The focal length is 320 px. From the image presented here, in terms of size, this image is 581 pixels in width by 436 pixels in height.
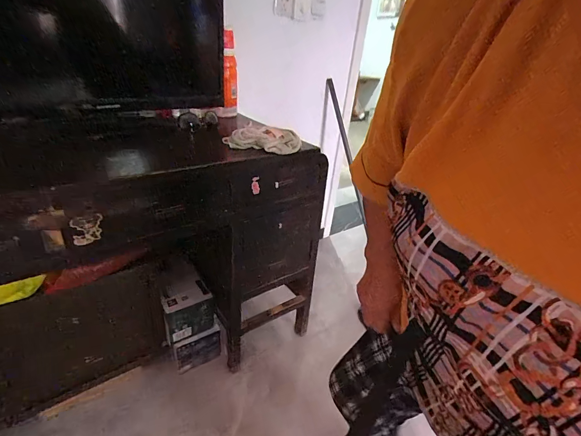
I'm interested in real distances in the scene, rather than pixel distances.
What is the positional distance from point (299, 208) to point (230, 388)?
732mm

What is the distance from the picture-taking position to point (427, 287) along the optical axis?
25.1 centimetres

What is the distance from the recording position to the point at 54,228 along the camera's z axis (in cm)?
61.7

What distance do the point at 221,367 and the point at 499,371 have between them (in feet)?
3.92

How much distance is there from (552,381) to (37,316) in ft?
3.64

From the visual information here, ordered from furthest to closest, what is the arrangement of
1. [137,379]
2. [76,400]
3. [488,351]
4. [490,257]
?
[137,379] → [76,400] → [488,351] → [490,257]

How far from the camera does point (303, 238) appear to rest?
1142mm

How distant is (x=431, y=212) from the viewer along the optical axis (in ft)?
0.77

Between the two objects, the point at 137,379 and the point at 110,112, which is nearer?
the point at 110,112

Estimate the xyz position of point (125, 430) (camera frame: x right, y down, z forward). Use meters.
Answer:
(-0.523, 0.674, 1.018)

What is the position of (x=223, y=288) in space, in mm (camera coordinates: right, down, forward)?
(-237, 250, 1141)

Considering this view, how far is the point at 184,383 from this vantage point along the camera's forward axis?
3.809ft

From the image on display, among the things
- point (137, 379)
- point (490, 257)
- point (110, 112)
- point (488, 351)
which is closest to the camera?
point (490, 257)

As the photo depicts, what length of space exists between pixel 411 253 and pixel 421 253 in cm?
1.1

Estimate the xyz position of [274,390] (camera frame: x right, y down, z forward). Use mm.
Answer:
(-61, 670, 1249)

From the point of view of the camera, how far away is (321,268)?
1.77 meters

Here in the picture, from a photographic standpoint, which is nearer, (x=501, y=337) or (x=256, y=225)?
(x=501, y=337)

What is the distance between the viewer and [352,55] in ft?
5.11

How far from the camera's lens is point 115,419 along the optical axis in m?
1.02

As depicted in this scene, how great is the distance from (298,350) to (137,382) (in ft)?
2.06

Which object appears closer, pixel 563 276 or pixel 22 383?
pixel 563 276

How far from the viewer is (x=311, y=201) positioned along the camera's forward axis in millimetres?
1071

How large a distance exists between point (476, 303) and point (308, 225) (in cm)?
91.6
